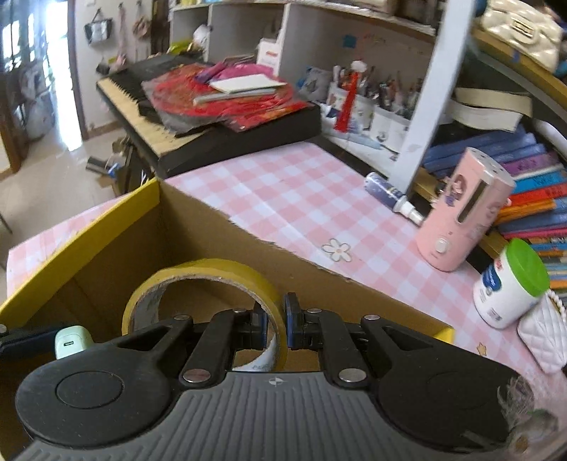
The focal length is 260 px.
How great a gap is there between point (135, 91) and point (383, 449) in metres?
0.877

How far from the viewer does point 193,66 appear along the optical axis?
656mm

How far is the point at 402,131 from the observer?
1.678 ft

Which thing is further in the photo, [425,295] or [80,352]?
[425,295]

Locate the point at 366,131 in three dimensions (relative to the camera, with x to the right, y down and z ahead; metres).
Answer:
(0.224, -0.252, 0.581)

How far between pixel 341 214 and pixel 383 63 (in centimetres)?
52.8

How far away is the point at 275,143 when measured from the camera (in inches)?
18.97

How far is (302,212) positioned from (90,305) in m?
0.286

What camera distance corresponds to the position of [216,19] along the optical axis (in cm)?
68.5

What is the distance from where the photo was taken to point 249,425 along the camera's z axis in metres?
0.041

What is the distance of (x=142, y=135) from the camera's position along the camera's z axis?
1.498ft

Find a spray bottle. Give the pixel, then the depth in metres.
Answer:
(390,195), 0.390 metres

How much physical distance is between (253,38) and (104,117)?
1839 mm

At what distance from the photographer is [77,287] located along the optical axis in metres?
0.150

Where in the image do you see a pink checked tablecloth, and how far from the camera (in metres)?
[301,199], 0.388 metres

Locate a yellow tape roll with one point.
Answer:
[209,275]

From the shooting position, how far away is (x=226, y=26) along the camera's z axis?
728 mm

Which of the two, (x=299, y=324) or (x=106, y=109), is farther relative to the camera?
(x=106, y=109)

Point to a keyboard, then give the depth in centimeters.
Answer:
(207,142), 42.0 centimeters

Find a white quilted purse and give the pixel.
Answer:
(546, 337)

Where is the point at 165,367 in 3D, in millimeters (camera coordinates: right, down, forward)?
(-29, 36, 61)

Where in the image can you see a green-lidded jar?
(510,284)

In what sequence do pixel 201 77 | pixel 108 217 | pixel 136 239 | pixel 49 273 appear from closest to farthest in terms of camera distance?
pixel 49 273
pixel 108 217
pixel 136 239
pixel 201 77
